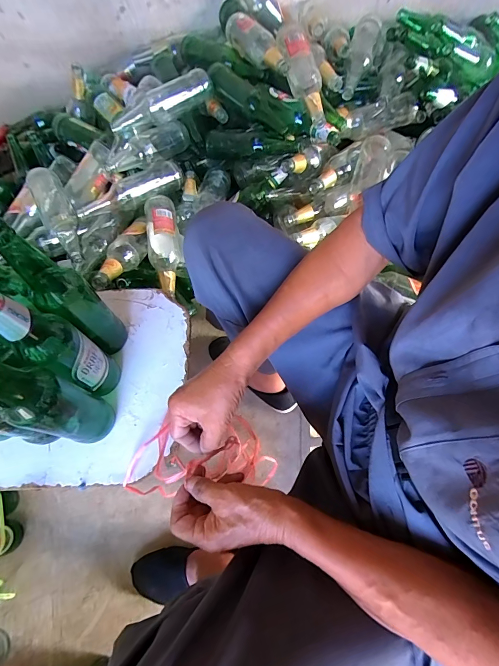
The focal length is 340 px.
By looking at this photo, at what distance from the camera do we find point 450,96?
2.562 feet

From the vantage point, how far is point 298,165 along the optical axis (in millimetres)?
746

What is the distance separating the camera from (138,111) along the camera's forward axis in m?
0.780

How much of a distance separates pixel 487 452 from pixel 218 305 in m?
0.372

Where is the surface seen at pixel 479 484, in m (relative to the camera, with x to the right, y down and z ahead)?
(0.148, 0.097, 0.210)

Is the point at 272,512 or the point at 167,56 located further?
the point at 167,56

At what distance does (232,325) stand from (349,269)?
8.02 inches

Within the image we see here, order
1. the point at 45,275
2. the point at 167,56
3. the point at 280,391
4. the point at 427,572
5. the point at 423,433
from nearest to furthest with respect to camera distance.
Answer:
the point at 423,433 < the point at 427,572 < the point at 45,275 < the point at 280,391 < the point at 167,56

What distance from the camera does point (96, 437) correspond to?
495mm

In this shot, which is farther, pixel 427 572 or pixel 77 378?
pixel 77 378

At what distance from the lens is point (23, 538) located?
0.700 m

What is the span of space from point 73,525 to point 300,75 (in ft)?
3.503

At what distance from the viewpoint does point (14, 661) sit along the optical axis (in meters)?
0.622

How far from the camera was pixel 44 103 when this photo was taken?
3.743ft

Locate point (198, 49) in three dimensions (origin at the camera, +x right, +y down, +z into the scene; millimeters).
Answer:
(-131, -748, 928)

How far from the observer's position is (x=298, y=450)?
752 mm

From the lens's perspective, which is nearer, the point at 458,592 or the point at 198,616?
the point at 458,592

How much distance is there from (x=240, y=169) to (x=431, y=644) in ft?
3.034

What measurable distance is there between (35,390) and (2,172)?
3.221ft

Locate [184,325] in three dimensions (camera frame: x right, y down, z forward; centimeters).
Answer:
(-11.0, -1.2, 58.2)

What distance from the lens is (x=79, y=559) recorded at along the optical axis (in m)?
0.683

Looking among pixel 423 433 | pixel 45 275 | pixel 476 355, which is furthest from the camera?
pixel 45 275

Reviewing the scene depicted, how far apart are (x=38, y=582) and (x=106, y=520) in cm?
15.8
